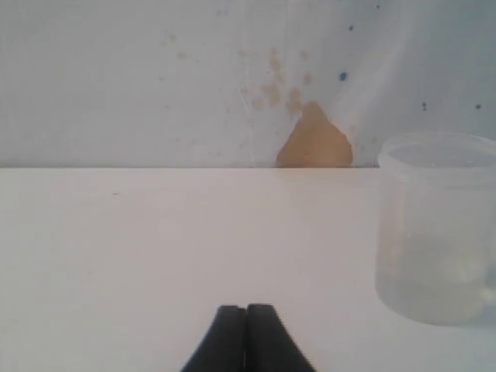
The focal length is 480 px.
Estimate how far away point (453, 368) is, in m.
0.36
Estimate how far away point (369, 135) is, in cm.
68.4
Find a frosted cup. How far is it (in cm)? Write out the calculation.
Location: (437, 230)
Endpoints: (411, 318), (453, 133)
Size in pixels = sqrt((453 - 411)^2 + (318 - 133)^2) = 190 px
Real size ≈ 15.8 cm
Depth = focal length * real size / size in pixels = 480 * 15.8 / 190 = 39.9 cm
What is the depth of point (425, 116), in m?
0.67
